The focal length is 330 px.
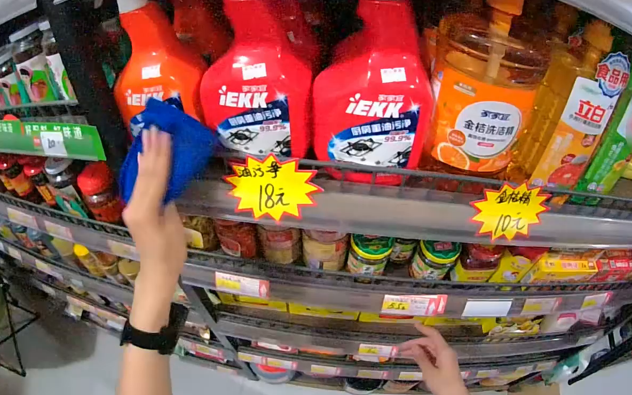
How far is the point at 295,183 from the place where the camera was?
1.159 feet

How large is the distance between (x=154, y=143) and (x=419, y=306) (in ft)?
1.51

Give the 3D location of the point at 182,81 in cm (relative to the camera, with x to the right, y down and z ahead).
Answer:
(-13.7, -12.0, 30.5)

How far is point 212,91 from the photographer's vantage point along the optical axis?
307 mm

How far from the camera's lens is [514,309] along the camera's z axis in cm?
49.8

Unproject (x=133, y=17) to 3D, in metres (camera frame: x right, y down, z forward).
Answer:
(-0.182, -0.183, 0.258)

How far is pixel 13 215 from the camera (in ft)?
1.74

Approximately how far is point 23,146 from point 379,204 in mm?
514

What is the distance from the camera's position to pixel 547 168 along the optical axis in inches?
11.96

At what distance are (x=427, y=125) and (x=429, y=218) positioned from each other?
0.380 feet

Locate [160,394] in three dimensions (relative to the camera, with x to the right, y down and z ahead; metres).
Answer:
(-0.173, 0.232, 0.298)

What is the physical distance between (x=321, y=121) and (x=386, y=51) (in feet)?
0.31

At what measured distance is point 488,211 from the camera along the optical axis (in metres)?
0.34

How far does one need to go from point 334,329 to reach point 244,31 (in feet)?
2.09

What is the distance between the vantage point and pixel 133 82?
0.965ft

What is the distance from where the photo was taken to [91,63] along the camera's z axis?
280 millimetres

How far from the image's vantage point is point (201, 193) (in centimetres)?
36.9

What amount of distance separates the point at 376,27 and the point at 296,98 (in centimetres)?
10.3
